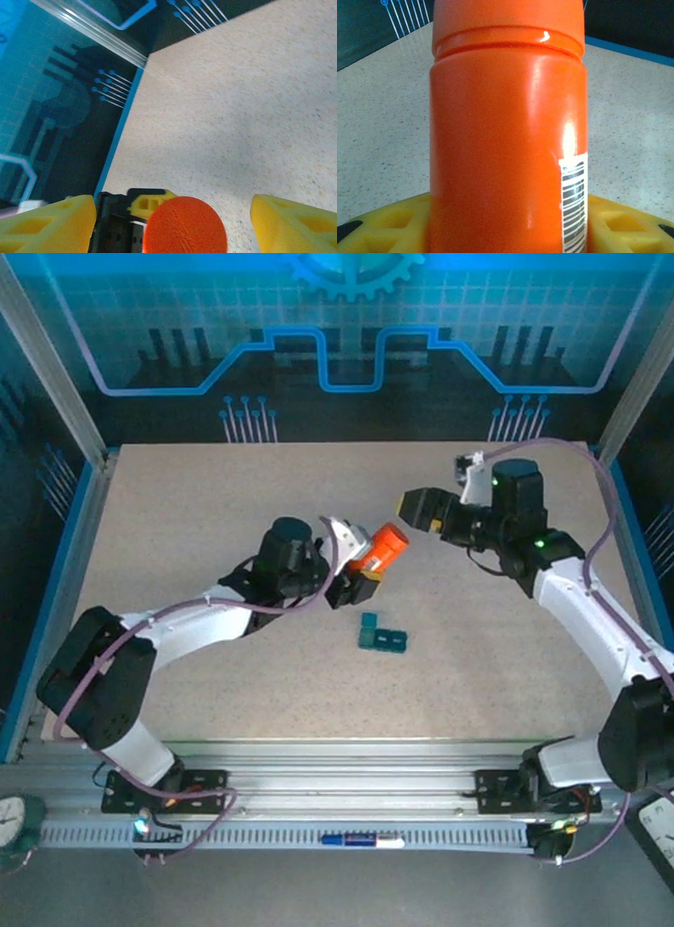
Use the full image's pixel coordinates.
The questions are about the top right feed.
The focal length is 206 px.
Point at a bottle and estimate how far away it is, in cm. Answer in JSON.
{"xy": [505, 132], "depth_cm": 4.9}
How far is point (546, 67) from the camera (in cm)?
4.9
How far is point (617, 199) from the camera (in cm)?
26.4
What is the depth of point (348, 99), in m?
0.37
